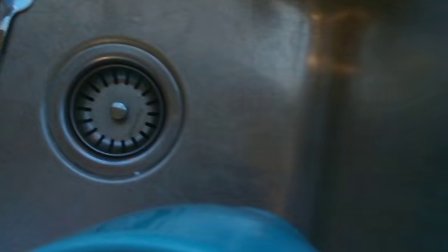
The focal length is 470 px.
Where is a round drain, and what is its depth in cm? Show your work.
Location: (115, 101)
Edges: (70, 111), (163, 111)
Size in pixels = 163 - 70 = 93 px
Actual size ≈ 8.0 cm
Depth = focal length × actual size / size in pixels = 470 × 8.0 / 93 = 40.4 cm
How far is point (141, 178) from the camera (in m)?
0.398
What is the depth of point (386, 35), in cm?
36.9
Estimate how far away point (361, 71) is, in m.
0.387
